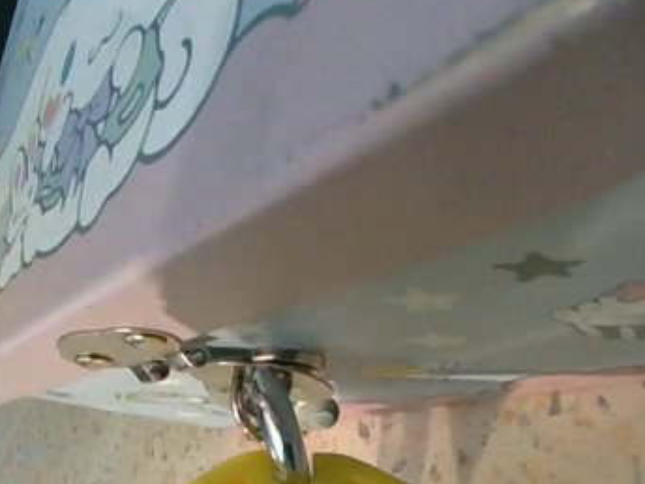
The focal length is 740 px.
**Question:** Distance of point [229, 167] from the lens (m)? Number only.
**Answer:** 0.056

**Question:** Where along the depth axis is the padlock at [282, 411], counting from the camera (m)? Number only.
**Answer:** 0.088

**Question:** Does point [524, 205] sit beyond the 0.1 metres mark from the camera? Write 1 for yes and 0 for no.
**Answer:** 0

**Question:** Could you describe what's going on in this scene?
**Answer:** This is a close, tilted view of a pastel box printed with cartoon artwork and stars. A shiny metal latch is fixed to it, with a metal loop passing through and something yellow at the bottom edge. Behind it is a pale, speckled surface.

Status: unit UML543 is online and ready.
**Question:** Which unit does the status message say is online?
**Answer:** UML543

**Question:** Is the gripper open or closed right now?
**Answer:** Can't tell, no gripper is visible

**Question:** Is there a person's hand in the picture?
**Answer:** No, there is no hand in view.

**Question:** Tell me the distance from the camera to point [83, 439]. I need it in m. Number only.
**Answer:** 0.271

